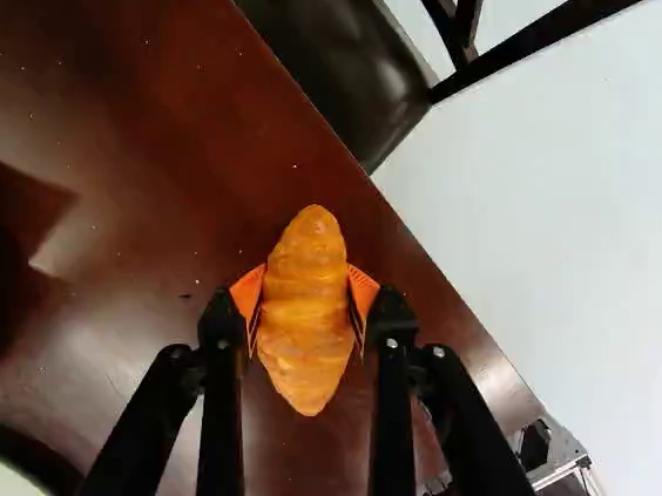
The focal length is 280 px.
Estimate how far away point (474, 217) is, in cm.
90.4
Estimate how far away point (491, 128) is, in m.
0.85
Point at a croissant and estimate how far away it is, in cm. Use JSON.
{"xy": [305, 334], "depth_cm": 15.9}
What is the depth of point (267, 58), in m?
0.17
